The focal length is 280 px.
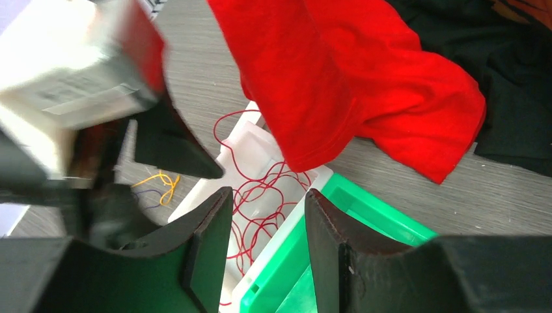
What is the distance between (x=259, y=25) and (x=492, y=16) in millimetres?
328

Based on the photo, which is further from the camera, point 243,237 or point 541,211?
point 243,237

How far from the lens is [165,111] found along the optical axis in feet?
0.624

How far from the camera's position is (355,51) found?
36.6 centimetres

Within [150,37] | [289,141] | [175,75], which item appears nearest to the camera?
[150,37]

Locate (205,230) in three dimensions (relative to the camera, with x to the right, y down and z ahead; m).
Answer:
(-0.021, 0.022, 0.089)

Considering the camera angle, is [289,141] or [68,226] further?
[289,141]

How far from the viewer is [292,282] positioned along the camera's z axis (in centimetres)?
29.2

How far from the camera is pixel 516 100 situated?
269mm

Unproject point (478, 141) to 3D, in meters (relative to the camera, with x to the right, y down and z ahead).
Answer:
(0.211, -0.019, 0.285)

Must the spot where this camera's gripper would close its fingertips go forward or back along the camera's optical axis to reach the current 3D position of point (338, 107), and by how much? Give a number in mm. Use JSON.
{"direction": "forward", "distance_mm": 40}

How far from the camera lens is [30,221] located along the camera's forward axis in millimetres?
520

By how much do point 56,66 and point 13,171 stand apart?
7.6cm

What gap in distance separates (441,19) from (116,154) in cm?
39.6

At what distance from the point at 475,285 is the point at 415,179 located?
0.302 meters

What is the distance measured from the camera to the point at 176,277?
2.47 inches

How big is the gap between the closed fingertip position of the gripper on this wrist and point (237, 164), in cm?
18.3

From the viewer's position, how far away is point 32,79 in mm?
97

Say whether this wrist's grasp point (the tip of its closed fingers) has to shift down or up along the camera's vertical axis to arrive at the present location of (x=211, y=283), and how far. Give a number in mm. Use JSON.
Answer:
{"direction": "down", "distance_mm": 25}

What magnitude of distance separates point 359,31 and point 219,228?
34.3 cm

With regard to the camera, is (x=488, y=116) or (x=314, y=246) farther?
(x=488, y=116)

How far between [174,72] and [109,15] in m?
0.486

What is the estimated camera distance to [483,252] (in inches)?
1.31

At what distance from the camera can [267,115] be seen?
18.0cm

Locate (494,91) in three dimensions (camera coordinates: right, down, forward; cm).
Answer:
(21.8, -6.7, 27.3)

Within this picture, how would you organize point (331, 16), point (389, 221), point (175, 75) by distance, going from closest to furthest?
point (389, 221)
point (331, 16)
point (175, 75)

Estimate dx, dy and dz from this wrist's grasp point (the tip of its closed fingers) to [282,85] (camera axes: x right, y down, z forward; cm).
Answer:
(0.9, -6.0, 0.8)
